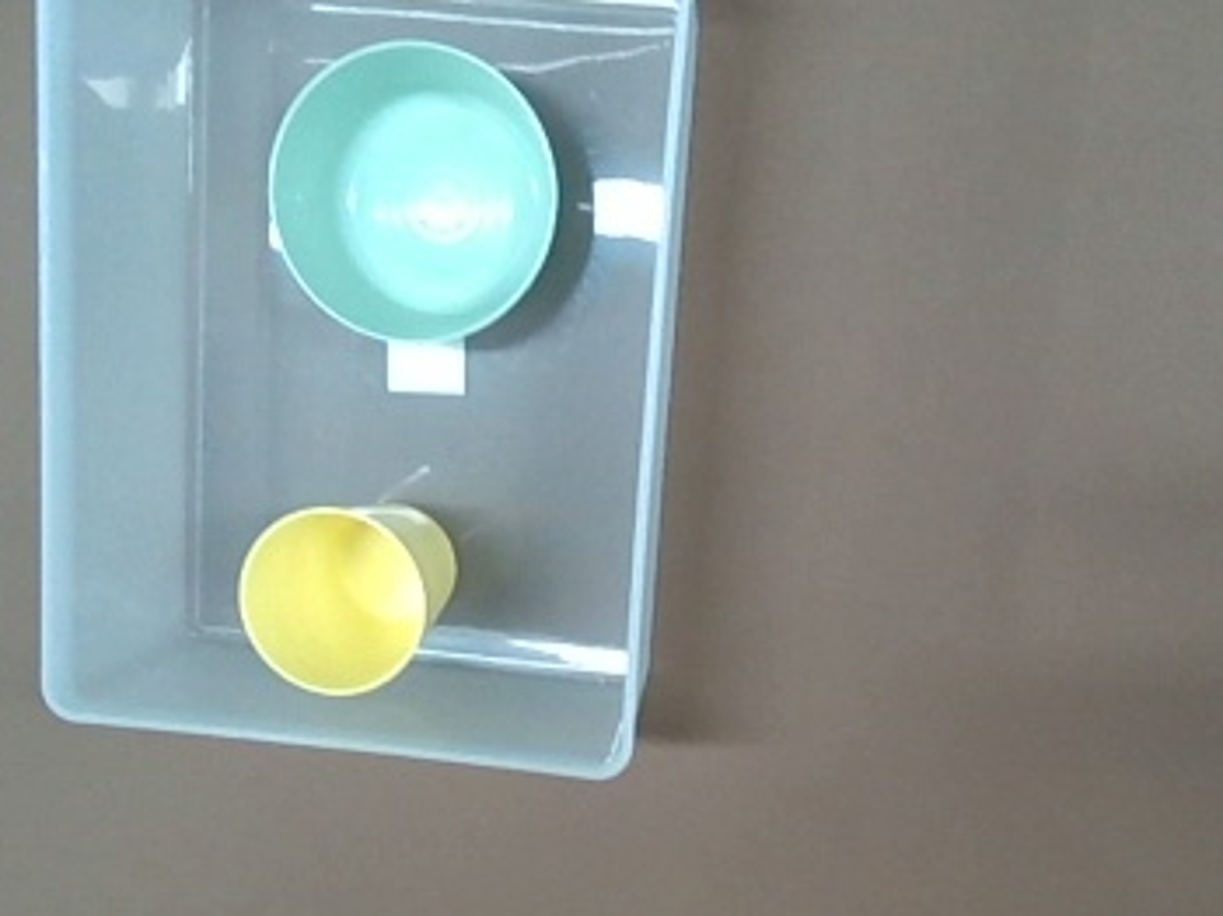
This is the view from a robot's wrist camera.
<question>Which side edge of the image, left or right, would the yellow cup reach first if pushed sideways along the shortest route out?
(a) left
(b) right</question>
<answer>(a) left</answer>
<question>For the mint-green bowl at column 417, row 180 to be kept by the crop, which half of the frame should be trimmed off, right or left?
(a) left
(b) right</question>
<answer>(b) right</answer>
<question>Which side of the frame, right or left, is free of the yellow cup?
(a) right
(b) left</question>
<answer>(a) right</answer>
